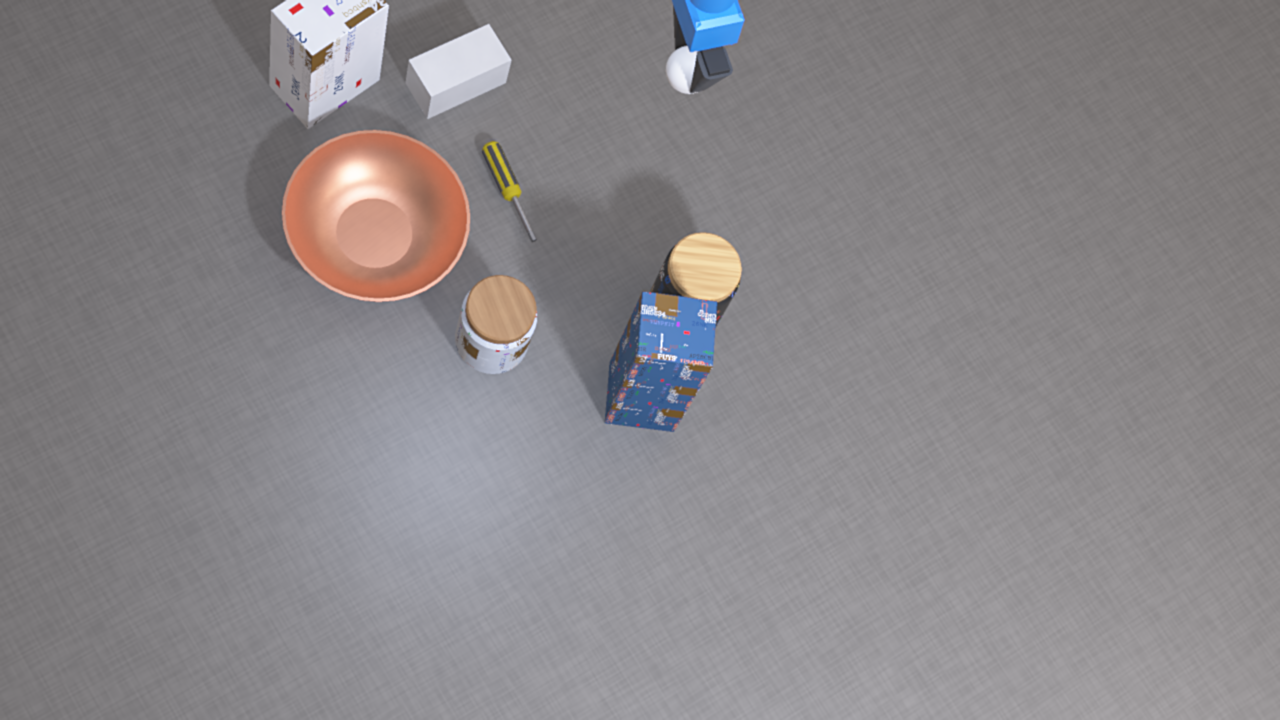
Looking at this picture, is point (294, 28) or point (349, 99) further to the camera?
point (349, 99)

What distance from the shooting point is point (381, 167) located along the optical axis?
85.97 inches

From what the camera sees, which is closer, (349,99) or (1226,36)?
(349,99)

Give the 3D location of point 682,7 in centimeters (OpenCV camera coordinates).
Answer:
(3.6, -30.0, 180.3)

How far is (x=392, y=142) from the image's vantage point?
2.170 meters

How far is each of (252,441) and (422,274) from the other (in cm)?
24.2

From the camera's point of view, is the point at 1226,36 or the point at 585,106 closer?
the point at 585,106

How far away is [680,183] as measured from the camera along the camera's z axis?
7.402 ft

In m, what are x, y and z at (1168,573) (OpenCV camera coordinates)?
(0.549, 0.222, 2.198)

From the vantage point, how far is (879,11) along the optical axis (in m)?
2.374

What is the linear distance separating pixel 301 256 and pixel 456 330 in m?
0.171

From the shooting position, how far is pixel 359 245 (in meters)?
2.164

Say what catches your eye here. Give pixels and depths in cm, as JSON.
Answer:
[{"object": "jar", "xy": [496, 324], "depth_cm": 206.2}, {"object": "bowl", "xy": [376, 215], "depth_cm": 217.8}]

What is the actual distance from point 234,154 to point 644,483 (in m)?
0.541

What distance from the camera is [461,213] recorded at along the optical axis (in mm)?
2157

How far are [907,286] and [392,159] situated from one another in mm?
561

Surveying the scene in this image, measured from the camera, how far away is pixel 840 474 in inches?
85.55

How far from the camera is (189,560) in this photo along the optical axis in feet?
6.648
